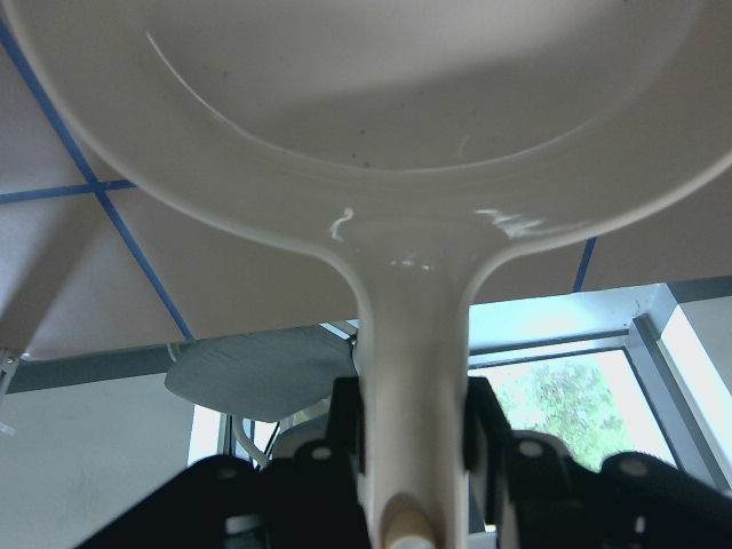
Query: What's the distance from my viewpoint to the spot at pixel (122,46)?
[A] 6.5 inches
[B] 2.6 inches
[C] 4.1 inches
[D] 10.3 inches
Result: [A]
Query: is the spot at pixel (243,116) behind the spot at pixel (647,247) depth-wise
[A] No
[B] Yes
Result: [A]
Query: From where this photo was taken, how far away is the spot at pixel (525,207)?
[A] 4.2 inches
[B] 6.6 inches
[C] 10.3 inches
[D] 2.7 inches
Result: [B]
